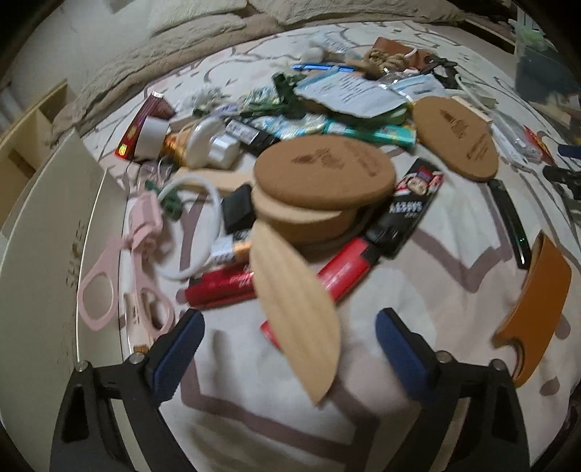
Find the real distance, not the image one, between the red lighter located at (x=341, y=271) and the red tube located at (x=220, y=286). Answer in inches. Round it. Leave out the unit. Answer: 3
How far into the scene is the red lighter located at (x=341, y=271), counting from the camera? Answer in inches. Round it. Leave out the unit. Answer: 5
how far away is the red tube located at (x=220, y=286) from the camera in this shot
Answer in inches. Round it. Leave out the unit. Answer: 5
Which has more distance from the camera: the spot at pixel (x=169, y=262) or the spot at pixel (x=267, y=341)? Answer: spot at pixel (x=169, y=262)
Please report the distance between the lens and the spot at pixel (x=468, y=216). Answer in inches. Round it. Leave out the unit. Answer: 5
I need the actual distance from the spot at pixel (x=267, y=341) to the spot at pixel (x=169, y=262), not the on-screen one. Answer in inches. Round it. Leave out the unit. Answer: 4
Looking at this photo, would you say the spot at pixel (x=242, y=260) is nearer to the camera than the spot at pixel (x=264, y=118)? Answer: Yes
